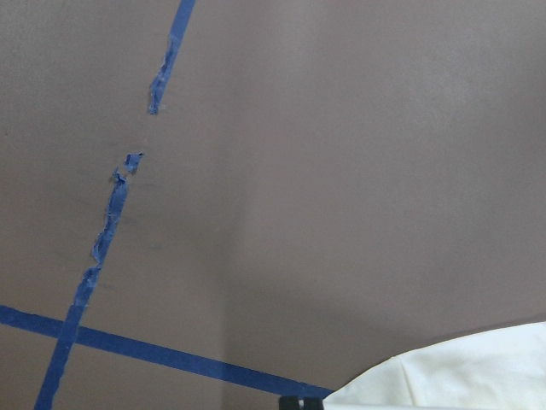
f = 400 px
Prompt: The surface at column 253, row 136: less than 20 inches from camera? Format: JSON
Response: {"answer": true}

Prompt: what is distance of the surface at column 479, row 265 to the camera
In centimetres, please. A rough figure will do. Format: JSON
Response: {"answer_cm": 26}

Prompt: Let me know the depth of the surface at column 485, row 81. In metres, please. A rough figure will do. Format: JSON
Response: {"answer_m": 0.29}

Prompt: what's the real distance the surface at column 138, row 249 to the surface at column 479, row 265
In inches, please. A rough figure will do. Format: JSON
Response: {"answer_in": 9}

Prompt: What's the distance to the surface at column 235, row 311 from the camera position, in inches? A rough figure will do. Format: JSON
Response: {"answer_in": 9}

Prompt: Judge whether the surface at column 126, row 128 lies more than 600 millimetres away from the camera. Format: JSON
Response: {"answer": false}

